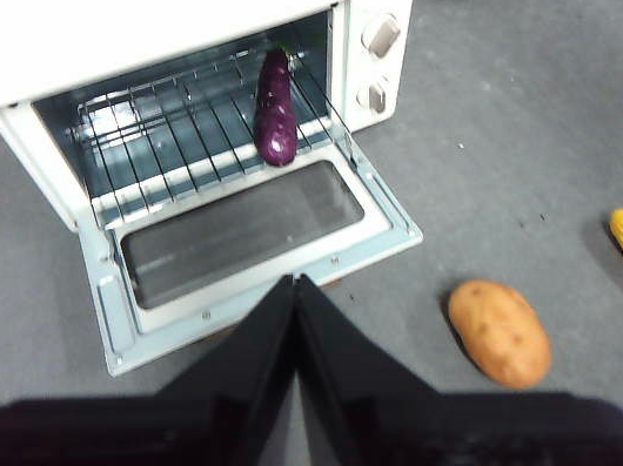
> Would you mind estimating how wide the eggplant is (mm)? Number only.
33
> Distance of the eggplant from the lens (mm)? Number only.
485
